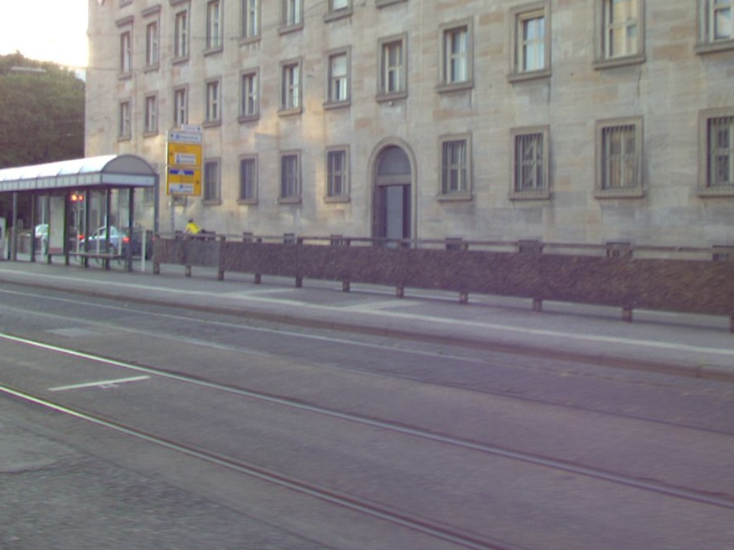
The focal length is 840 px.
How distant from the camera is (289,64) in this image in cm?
3845

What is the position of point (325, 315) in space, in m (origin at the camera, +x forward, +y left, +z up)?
(12.69, 0.64, -0.59)

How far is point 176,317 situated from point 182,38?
36330mm

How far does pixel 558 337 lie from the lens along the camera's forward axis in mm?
10576

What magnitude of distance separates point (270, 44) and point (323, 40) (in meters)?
4.03

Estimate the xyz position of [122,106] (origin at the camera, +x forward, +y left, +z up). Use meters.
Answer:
(51.08, 15.47, 10.26)

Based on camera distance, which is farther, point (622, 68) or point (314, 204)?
point (314, 204)

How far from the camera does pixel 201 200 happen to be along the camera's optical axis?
4441cm

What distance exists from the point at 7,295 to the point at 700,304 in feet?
46.1

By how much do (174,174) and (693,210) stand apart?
25077 millimetres

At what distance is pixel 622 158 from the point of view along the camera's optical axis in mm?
26999

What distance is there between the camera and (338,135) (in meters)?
36.2

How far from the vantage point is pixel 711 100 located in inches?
971

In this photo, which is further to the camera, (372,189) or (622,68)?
(372,189)

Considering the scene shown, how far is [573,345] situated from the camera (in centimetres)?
1001

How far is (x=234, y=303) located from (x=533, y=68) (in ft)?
60.4

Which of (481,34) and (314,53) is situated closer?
(481,34)

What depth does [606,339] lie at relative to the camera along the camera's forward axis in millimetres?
10192

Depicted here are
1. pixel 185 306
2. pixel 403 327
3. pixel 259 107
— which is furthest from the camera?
pixel 259 107

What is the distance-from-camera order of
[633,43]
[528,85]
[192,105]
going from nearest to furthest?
[633,43] → [528,85] → [192,105]

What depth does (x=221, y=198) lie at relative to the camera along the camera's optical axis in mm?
43046

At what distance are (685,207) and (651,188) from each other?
4.03 feet

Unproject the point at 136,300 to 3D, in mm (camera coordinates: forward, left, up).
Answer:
(15438, 4325, -475)
